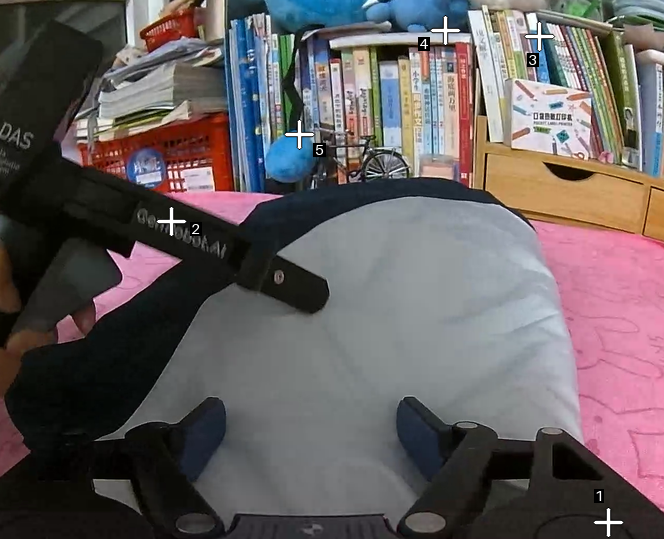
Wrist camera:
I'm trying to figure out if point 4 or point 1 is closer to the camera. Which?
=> point 1
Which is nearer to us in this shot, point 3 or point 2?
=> point 2
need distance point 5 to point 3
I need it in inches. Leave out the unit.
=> 14.9
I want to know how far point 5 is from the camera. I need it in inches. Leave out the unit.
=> 20.4
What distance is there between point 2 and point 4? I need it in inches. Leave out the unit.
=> 20.4
